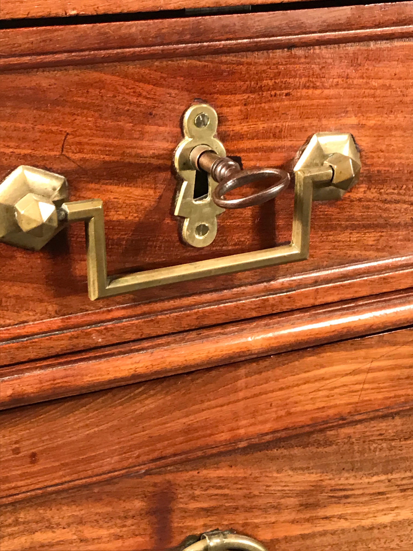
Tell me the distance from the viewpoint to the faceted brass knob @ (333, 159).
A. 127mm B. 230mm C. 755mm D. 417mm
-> D
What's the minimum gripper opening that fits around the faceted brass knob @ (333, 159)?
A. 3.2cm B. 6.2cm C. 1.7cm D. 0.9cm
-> A
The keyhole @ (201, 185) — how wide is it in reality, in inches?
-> 0.3in
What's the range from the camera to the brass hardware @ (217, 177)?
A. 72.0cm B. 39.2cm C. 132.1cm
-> B
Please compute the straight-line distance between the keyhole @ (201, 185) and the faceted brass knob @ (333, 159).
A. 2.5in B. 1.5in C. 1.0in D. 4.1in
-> A
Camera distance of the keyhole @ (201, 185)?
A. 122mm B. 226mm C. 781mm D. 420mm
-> D
